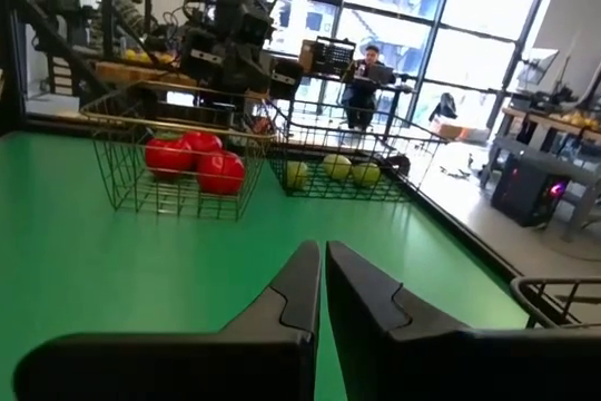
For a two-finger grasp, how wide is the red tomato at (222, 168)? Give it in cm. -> 7.0 cm
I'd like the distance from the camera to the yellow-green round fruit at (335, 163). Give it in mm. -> 704 mm
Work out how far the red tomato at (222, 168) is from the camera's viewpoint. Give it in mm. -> 542 mm
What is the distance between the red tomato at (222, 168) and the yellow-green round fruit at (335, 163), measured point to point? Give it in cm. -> 25.0 cm
